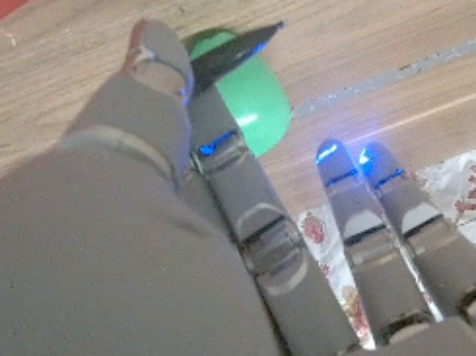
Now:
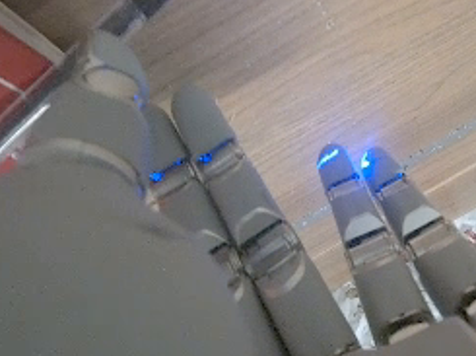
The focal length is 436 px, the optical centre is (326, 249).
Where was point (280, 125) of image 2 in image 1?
out of view
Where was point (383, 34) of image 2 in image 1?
out of view
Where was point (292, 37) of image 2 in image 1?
out of view
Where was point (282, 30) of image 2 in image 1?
out of view
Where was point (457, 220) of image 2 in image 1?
[465, 154]
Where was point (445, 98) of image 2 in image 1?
out of view
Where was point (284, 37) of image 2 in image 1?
out of view
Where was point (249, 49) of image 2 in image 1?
out of view
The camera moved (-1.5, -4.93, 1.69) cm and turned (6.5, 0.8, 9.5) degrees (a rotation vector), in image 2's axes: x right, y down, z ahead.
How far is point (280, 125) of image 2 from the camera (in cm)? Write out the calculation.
Same point in image 1: out of view, so can't triangulate
Depth by eye ≈ 26.7 cm
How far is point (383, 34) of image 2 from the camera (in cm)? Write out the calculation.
Same point in image 1: out of view, so can't triangulate
Depth by eye ≈ 24.5 cm
